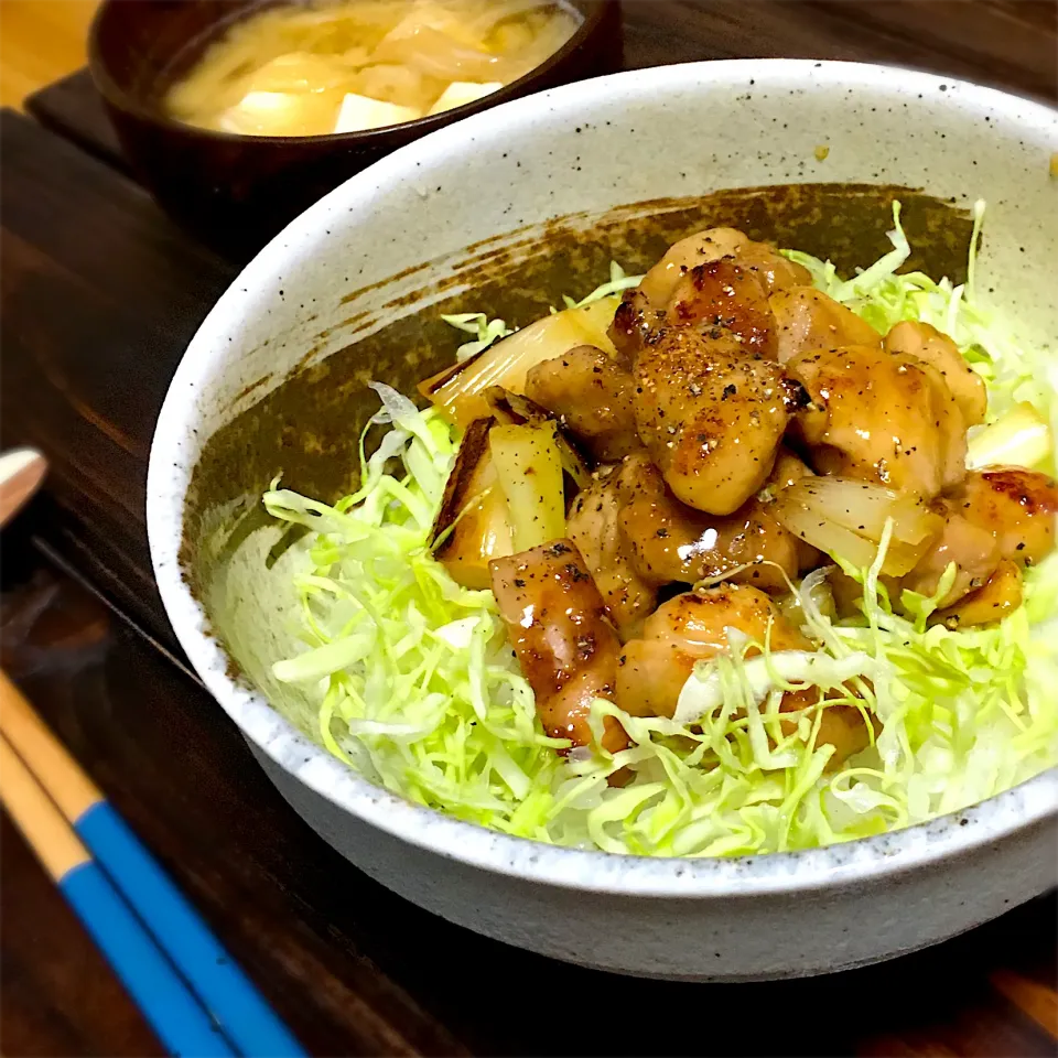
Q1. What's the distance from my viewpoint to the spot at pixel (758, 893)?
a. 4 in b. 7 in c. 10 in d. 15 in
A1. c. 10 in

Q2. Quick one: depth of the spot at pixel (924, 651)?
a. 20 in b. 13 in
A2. b. 13 in

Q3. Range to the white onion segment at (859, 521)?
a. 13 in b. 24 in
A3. a. 13 in

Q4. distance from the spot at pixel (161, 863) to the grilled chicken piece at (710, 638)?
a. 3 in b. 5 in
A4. b. 5 in

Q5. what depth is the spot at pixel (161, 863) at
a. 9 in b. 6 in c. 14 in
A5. c. 14 in

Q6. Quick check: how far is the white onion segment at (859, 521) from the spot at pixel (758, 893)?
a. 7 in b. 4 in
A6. b. 4 in

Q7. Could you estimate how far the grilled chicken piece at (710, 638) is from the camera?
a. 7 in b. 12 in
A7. b. 12 in

